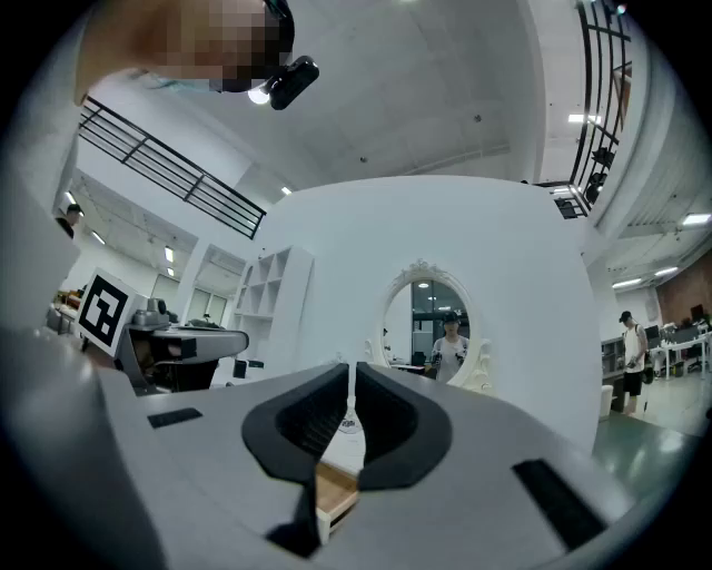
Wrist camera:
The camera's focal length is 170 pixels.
Of the spot at (326, 158) and the spot at (365, 332), the lower depth value goes to the spot at (365, 332).
Depth-wise, of the spot at (419, 156) and the spot at (230, 200), the nearer is the spot at (230, 200).
The camera sees the spot at (292, 129) at a depth of 3.17 m.
Looking through the camera, the spot at (481, 235) is about 0.80 m away.
